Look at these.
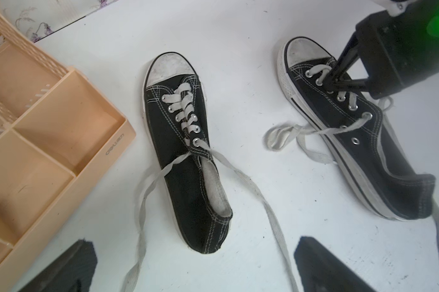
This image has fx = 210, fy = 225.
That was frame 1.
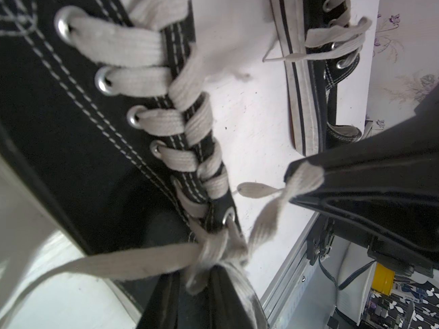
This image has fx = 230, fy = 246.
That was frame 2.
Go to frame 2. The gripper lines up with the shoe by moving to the right.
